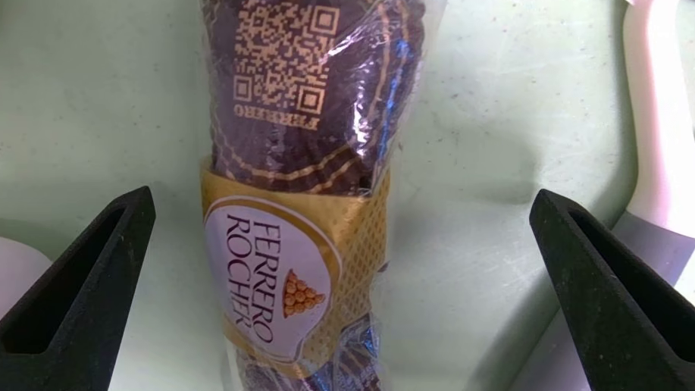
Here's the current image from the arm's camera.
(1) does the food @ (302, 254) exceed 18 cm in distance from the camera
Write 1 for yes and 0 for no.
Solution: 0
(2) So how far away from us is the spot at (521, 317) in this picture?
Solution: 14.9 cm
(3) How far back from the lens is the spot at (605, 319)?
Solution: 8.9 cm
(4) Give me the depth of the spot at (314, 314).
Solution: 9.6 cm
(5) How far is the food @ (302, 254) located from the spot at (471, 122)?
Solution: 5.8 cm
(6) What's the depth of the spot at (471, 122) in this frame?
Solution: 12.5 cm
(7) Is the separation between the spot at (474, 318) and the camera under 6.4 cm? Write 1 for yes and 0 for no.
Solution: 0
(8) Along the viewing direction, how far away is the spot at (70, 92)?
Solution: 11.3 cm
